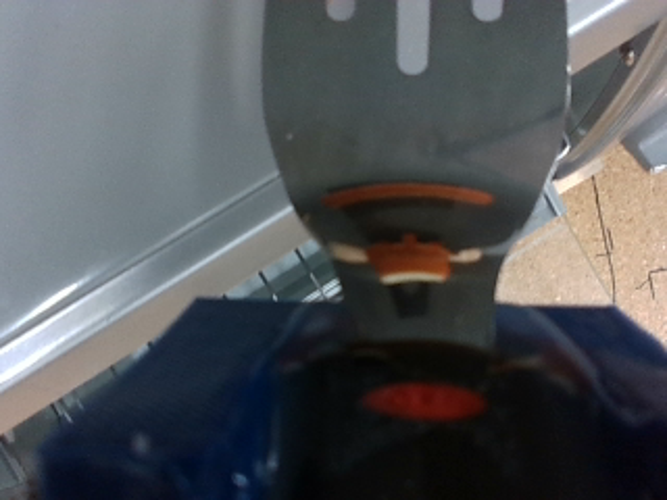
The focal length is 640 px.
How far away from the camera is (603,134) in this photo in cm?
27.2

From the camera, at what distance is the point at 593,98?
0.838 ft

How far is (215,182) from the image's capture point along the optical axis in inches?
6.31

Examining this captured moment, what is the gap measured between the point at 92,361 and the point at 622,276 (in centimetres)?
34.5

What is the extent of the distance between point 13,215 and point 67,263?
0.018m

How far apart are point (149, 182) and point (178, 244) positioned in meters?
0.017

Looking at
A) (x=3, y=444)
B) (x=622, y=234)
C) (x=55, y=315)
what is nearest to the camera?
(x=55, y=315)

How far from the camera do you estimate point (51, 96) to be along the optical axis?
0.158m

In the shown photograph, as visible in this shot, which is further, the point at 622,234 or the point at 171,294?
the point at 622,234

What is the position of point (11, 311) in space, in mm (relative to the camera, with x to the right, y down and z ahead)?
(-81, 15, 156)

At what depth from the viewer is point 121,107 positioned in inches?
6.27

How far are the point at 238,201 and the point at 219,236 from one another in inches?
0.40

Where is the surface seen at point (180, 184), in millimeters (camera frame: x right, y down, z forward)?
(-41, -16, 160)

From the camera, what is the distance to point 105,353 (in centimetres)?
16.9

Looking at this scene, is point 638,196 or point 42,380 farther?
point 638,196

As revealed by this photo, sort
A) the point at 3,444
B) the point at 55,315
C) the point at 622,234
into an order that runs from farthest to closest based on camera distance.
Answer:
the point at 622,234
the point at 3,444
the point at 55,315

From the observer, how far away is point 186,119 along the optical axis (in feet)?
0.525

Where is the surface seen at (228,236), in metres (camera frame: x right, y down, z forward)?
(-0.029, -0.003, 0.162)

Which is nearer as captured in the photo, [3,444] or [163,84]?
[163,84]

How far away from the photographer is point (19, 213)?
15.7 centimetres

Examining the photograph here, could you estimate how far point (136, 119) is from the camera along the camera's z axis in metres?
0.159
